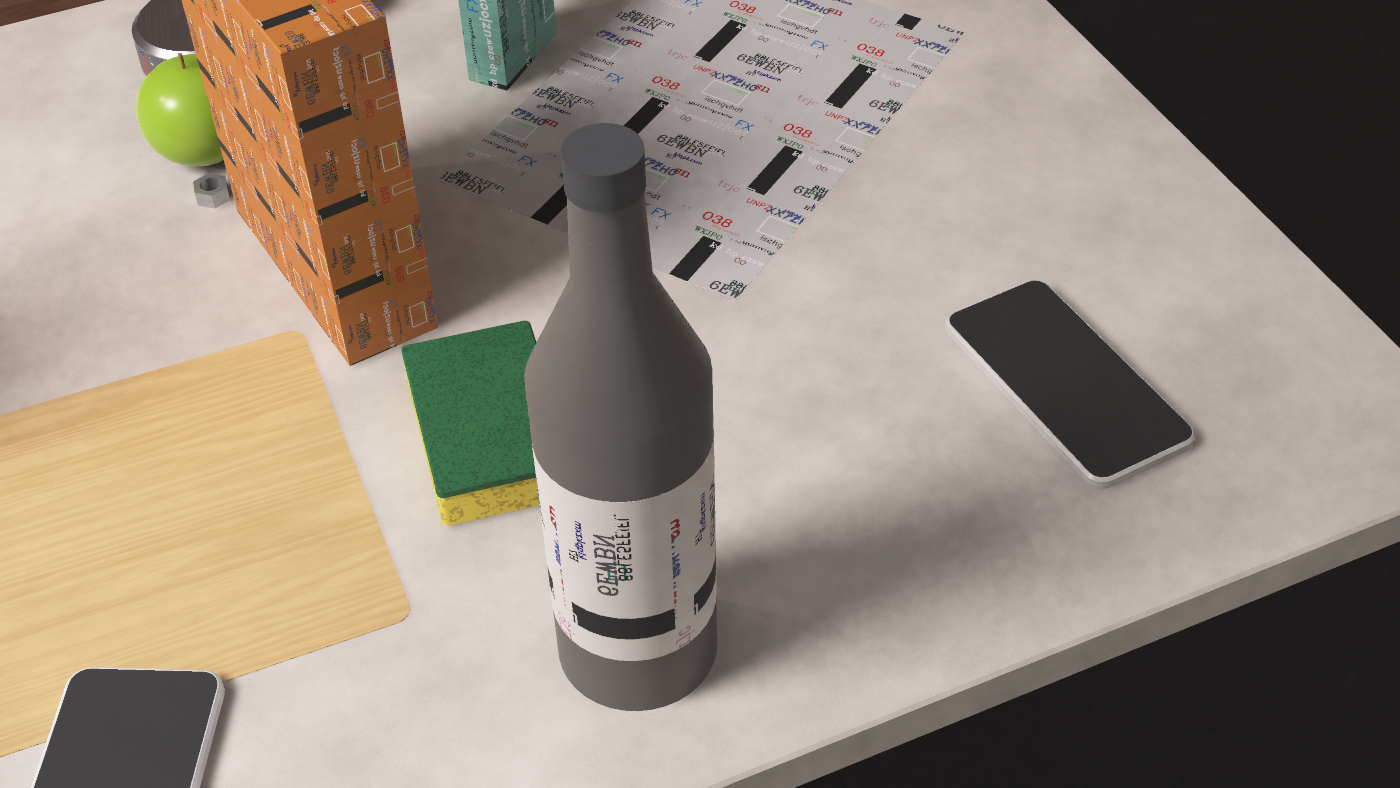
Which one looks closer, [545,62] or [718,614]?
[718,614]

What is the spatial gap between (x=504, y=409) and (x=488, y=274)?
0.138 meters

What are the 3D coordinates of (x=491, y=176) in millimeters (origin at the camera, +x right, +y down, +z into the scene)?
(-127, -132, 1116)

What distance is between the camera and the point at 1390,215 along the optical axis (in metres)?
2.461

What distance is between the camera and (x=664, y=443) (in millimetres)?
722

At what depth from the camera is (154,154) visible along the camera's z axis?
1.137 meters

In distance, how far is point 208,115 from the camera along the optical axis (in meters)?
1.085

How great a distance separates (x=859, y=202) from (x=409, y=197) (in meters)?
0.284

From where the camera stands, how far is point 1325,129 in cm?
259.0

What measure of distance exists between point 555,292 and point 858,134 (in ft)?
0.749

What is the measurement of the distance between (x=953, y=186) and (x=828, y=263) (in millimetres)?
103

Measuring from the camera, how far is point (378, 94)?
2.956ft

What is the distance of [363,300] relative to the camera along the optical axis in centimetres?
98.1

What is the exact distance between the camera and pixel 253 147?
986mm

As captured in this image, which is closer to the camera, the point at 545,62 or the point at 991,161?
the point at 991,161

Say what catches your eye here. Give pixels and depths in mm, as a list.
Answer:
- phone (1070,384): 976 mm

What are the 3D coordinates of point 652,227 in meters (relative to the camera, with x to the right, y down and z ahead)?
(-0.028, -0.098, 1.081)

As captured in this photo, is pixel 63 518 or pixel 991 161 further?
pixel 991 161
